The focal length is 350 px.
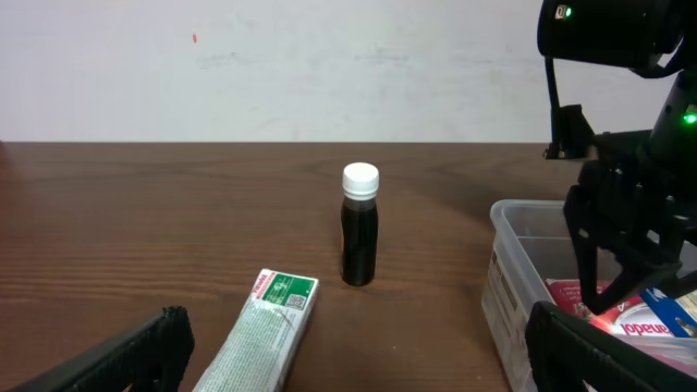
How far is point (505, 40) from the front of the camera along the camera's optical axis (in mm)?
538

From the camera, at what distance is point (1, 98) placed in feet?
1.842

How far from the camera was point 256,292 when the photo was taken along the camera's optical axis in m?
0.287

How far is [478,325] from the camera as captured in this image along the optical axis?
0.301 m

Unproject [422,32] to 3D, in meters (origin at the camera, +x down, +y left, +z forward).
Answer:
(-0.248, -0.106, 0.529)

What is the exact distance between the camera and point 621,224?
0.194 m

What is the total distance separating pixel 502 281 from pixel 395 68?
1.320 feet

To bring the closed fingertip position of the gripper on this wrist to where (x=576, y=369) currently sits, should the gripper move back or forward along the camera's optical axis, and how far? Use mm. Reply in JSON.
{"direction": "back", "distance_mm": 21}

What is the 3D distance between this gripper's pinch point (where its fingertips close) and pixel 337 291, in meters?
0.241

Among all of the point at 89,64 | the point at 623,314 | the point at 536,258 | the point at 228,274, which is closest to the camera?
the point at 623,314

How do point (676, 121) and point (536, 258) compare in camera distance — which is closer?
point (676, 121)

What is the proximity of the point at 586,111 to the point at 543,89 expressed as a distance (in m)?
0.090

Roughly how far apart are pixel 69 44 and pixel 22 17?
61 millimetres

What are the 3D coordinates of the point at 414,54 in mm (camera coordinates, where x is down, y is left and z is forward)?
(-220, -98, 546)

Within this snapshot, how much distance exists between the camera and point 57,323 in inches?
11.46

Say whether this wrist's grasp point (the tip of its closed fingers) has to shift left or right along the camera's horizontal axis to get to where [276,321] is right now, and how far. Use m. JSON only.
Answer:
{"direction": "left", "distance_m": 0.055}

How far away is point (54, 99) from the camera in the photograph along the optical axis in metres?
0.564

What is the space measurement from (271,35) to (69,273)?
399mm

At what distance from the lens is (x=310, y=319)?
11.88 inches

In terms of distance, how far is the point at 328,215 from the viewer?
43.3 cm

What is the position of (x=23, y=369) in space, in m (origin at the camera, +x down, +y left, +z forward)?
(0.127, 0.241, 0.258)

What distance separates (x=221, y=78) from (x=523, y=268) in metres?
0.515

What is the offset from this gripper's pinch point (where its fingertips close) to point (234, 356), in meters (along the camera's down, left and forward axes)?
(0.074, 0.078, 0.142)

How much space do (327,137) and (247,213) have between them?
0.773 feet

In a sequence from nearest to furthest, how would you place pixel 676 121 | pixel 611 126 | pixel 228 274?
1. pixel 676 121
2. pixel 228 274
3. pixel 611 126

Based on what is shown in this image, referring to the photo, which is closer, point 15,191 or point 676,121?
point 676,121

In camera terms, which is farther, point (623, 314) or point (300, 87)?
point (300, 87)
